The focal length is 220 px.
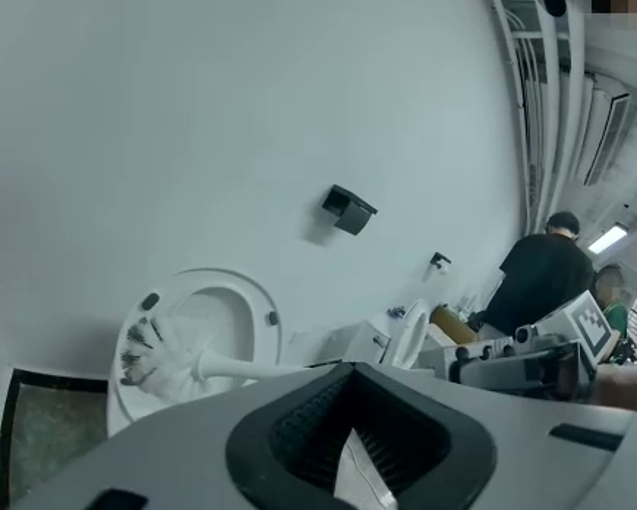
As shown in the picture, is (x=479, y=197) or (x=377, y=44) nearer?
(x=377, y=44)

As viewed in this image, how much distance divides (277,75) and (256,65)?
2.67 inches

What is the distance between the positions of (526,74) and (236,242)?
240.1 cm

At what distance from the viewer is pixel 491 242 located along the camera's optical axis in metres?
2.271

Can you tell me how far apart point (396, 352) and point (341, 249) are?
58.6 cm

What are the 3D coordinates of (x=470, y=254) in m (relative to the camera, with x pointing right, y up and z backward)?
(1.611, 0.002, -2.013)

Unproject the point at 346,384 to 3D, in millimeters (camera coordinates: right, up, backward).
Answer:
(12, -62, -96)

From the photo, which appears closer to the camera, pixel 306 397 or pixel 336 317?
pixel 306 397

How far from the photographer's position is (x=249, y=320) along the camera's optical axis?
50.4cm

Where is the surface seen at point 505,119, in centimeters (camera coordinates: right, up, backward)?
(153.4, 115.1, -127.0)

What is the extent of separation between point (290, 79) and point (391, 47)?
1.522 ft

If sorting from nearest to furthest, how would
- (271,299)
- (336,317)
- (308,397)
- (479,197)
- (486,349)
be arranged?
1. (308,397)
2. (486,349)
3. (271,299)
4. (336,317)
5. (479,197)

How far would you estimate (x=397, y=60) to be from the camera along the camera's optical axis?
2.223 ft

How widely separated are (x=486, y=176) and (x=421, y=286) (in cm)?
111.4

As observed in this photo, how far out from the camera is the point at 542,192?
6.836ft

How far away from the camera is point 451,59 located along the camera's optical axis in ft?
2.542

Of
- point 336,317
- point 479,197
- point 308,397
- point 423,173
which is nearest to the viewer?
point 308,397

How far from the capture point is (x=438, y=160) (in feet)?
3.563

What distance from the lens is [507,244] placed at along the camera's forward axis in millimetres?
2814

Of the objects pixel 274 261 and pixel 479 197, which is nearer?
pixel 274 261

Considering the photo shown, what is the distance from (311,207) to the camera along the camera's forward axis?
829mm

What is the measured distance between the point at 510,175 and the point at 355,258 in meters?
2.146

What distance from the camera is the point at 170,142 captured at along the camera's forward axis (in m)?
0.507
